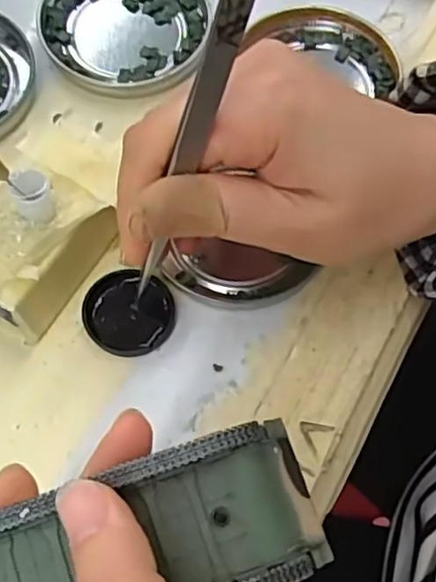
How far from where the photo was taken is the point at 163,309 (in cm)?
25.7

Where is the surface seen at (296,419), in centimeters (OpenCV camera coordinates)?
(3.1, 5.1, 24.0)

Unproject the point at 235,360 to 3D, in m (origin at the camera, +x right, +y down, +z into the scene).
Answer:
(0.007, 0.030, 0.251)

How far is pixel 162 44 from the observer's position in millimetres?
322

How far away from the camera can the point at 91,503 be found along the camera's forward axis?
14.8cm

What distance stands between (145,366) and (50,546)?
10.1 centimetres

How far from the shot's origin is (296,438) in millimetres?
236

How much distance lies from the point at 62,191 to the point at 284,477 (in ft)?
0.462

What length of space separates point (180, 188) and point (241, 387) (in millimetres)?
88

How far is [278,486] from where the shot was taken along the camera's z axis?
164 millimetres

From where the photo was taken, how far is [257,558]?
0.153 meters

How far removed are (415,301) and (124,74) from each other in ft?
0.562

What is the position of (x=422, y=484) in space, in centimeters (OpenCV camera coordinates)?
(12.5, 11.9, 36.2)

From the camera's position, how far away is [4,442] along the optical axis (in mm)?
237

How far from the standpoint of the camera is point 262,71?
195 mm

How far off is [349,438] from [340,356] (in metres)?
0.034

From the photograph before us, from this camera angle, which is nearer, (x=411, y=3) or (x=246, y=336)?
(x=246, y=336)

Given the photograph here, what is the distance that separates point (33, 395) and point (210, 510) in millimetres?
113

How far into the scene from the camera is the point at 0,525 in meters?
0.154
